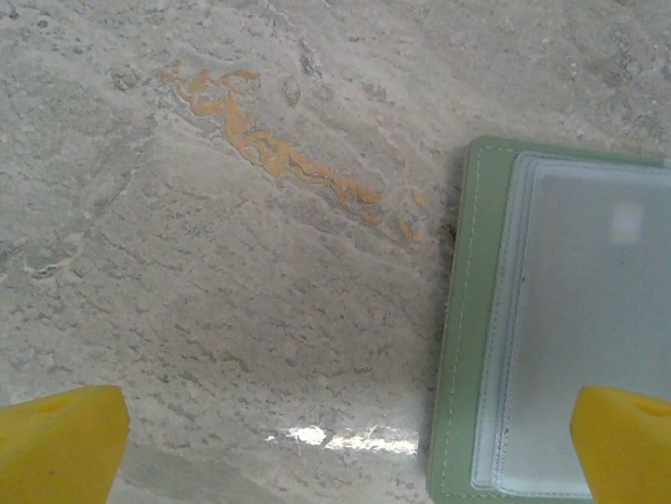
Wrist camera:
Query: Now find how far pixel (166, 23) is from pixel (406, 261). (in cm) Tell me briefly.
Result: I'd say 9.6 cm.
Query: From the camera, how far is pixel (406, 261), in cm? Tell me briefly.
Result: It's roughly 13.0 cm from the lens.
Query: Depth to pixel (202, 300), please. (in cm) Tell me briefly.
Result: Estimated at 13.1 cm.
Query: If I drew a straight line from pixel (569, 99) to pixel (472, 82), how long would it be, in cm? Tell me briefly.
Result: Around 2.9 cm.
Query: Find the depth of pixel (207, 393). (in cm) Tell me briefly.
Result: Its depth is about 13.2 cm.
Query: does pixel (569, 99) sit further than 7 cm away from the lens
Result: Yes
